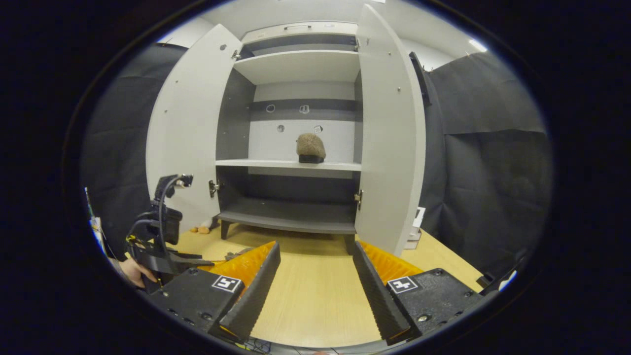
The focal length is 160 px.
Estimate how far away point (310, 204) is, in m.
0.606
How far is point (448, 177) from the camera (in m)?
0.836
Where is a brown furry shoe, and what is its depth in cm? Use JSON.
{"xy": [309, 147], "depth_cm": 37.2}
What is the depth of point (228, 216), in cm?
43.9
